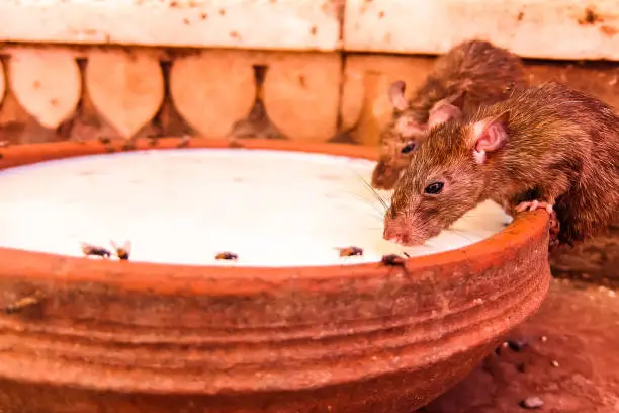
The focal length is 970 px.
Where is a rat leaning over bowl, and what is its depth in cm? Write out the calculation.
Position in the image: (438, 89)
Opposite edges: (371, 182), (503, 49)
Apparent size = sqrt((503 - 371)^2 + (182 - 49)^2) = 187 px
Actual size: about 8.5 cm
Depth = focal length * actual size / apparent size = 970 * 8.5 / 187 = 44.1 cm
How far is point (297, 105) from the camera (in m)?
0.50
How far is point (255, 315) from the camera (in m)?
0.26
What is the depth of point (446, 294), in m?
0.28
